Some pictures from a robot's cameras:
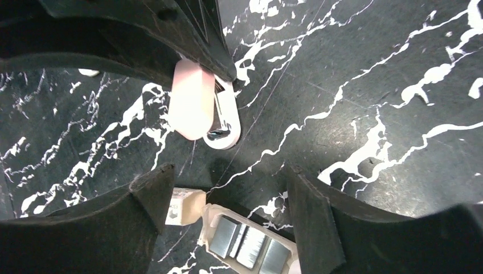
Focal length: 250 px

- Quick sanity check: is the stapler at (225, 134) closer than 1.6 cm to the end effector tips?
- no
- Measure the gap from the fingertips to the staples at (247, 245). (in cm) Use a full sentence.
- The distance separating the staples at (247, 245) from the fingertips is 5.2 cm.
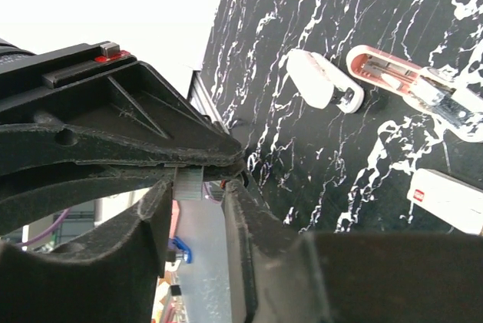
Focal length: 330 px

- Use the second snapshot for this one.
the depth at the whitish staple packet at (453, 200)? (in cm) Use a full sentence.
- The distance from the camera to the whitish staple packet at (453, 200) comes out to 22.7 cm.
